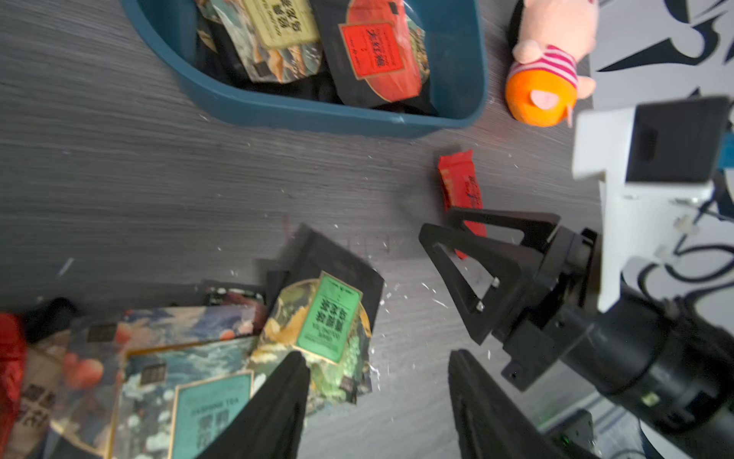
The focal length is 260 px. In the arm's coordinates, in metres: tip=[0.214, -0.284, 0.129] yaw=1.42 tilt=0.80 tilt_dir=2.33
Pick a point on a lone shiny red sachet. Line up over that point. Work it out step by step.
Lone shiny red sachet: pixel (461, 186)
Going straight down, the gripper lands at: (300, 320)
Gap right in the image ≈ 0.176 m
Gap up in the image ≈ 0.111 m
Image right, in the arm's axes = (cos(yaw), sin(yaw)) = (cos(1.42), sin(1.42)) = (0.150, 0.989)
Image up, in the arm's axes = (-sin(yaw), cos(yaw)) = (-0.989, 0.150)
Move = gap right × image right + gap up × image up = 0.176 × (0.150, 0.989) + 0.111 × (-0.989, 0.150) = (-0.083, 0.191) m
Goal = tip + move = (0.214, -0.284) + (-0.083, 0.191) = (0.131, -0.093) m
Distance to move = √((-0.083)² + 0.191²) = 0.208 m
Already lined up (within 0.02 m)? 0.208 ≥ 0.02, so no
